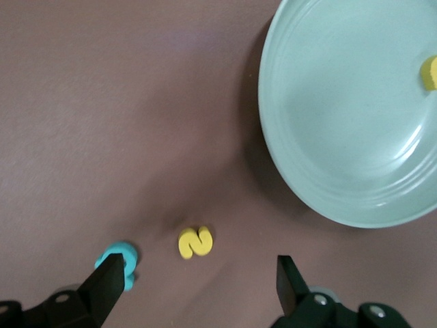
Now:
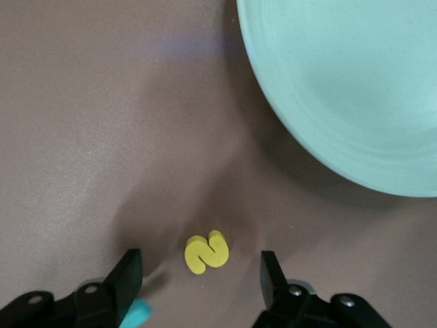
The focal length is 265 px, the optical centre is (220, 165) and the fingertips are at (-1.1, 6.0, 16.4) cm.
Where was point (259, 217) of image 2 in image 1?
[238, 221]
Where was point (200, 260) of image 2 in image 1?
[189, 248]
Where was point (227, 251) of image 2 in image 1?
[211, 244]
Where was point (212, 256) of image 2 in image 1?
[199, 246]
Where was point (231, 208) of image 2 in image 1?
[219, 210]
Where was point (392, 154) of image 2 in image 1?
[340, 193]
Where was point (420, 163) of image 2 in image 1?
[357, 203]
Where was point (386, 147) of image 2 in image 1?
[337, 187]
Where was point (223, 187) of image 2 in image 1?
[214, 192]
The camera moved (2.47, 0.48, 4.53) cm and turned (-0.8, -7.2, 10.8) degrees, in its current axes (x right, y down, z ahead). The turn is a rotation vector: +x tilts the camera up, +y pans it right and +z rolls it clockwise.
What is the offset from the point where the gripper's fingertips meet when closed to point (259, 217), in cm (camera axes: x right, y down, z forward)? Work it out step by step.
In image 1: (238, 221)
Lens distortion: small
Corrected for the turn = (238, 221) rotated by (0.8, 7.2, -10.8) degrees = (282, 211)
Parallax in x = 282 − 259 = 23 px
Pixels from centre = 282 − 220 = 62 px
Depth = (focal length × move right − pixels from centre × move ahead) ÷ parallax = (265 × 2.47 − 62 × 4.53) ÷ 23 = (654.55 − 280.86) ÷ 23 = 373.69 ÷ 23 = 16.2 cm
Right of the camera = (x − centre x) × depth ÷ focal length = (259 − 220) × 16.2 ÷ 265 = 2.4 cm
Down from the camera = (y − centre y) × depth ÷ focal length = (217 − 165) × 16.2 ÷ 265 = 3.2 cm
From the fingertips = (right, down, depth) − fingertips = (2.4, 3.2, 16.2) − (-1.1, 6.0, 16.4) = (3.5, -2.8, -0.2) cm
Between the fingers? no
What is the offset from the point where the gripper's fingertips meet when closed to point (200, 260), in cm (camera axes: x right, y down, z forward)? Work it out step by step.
In image 1: (189, 248)
Lens distortion: small
Corrected for the turn = (189, 248) rotated by (0.8, 7.2, -10.8) degrees = (238, 245)
Parallax in x = 238 − 200 = 38 px
Pixels from centre = 238 − 220 = 18 px
Depth = (focal length × move right − pixels from centre × move ahead) ÷ parallax = (265 × 2.47 − 18 × 4.53) ÷ 38 = (654.55 − 81.54) ÷ 38 = 573.01 ÷ 38 = 15.1 cm
Right of the camera = (x − centre x) × depth ÷ focal length = (200 − 220) × 15.1 ÷ 265 = -1.1 cm
Down from the camera = (y − centre y) × depth ÷ focal length = (260 − 165) × 15.1 ÷ 265 = 5.4 cm
From the fingertips = (right, down, depth) − fingertips = (-1.1, 5.4, 15.1) − (-1.1, 6.0, 16.4) = (0.0, -0.6, -1.3) cm
Between the fingers? yes
